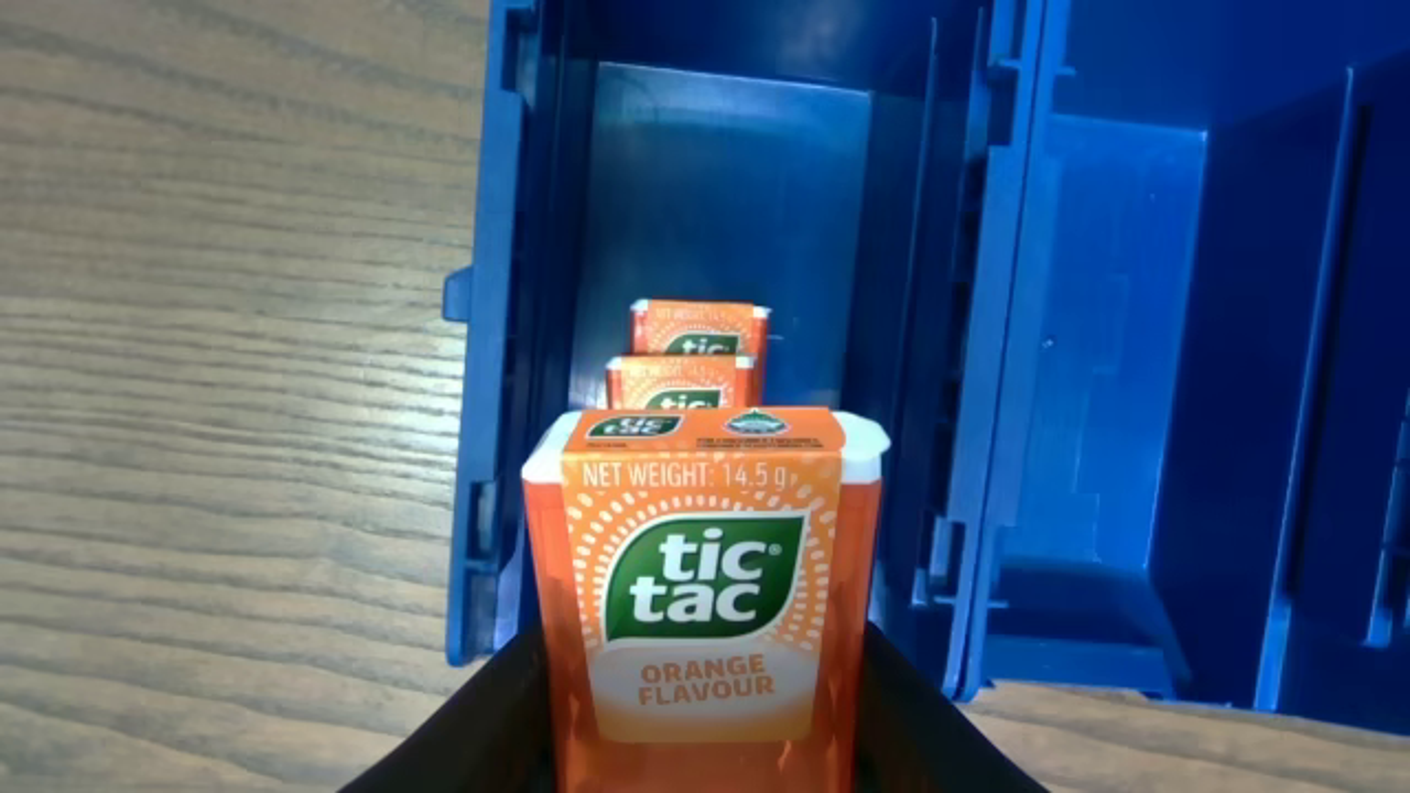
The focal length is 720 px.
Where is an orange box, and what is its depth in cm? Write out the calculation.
Position in the image: (701, 507)
Edges: (540, 600), (866, 600)
Span in the image = 866 - 540 = 326 px
Physical span: about 3.5 cm
Depth = focal length * physical span / span in the image = 720 * 3.5 / 326 = 7.7 cm
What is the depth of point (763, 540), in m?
0.074
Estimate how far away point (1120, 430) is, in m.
0.214
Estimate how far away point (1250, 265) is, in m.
0.188
